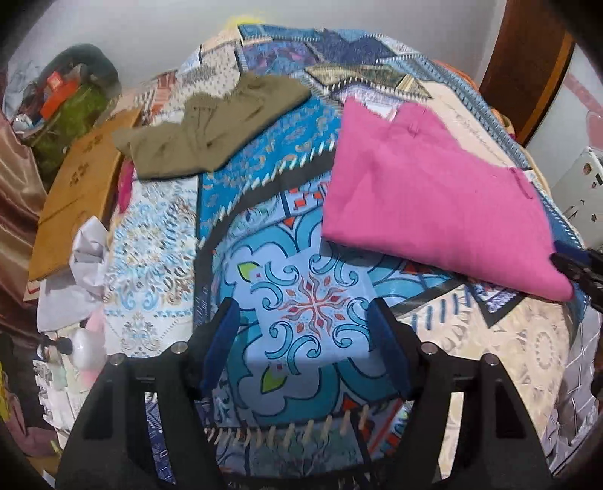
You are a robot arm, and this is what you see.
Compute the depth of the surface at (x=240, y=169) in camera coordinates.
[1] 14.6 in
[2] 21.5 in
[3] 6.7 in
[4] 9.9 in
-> [4]
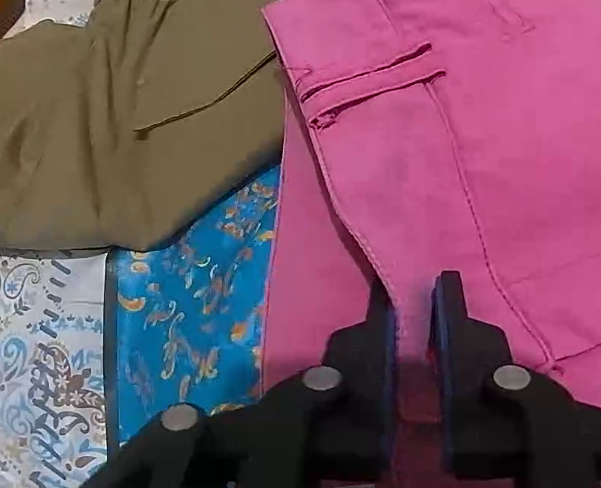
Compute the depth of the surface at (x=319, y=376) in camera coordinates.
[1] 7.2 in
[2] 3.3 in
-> [2]
